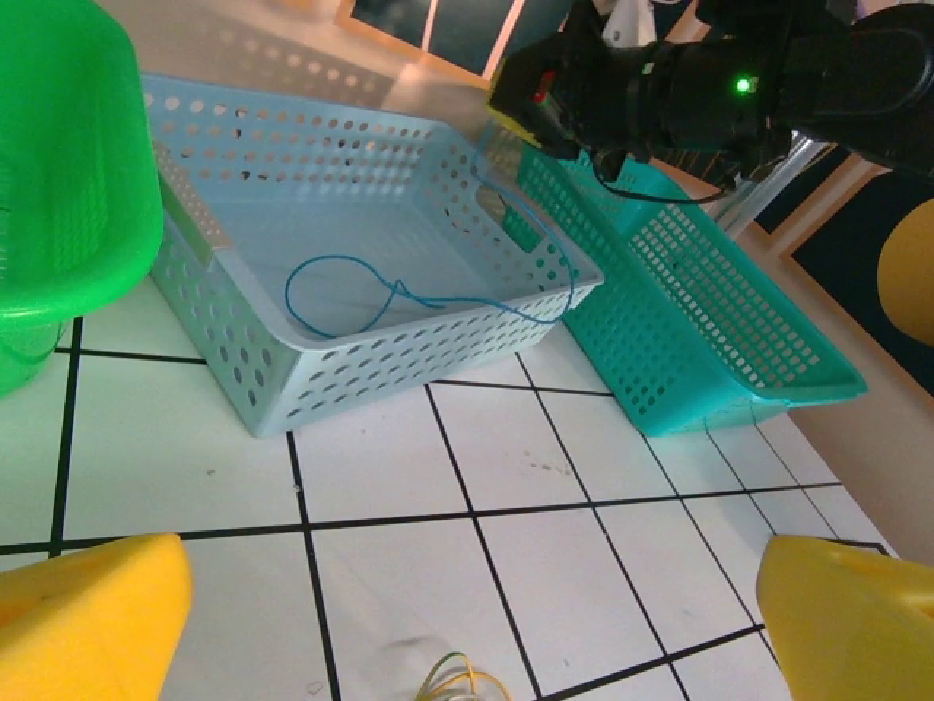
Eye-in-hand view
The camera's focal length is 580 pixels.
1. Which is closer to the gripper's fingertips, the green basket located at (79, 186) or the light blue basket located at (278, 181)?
green basket
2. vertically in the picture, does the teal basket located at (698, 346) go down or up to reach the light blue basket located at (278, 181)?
up
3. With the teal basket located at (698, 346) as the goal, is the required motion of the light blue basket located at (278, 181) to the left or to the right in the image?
right
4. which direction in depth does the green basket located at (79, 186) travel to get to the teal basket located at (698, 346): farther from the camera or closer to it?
farther
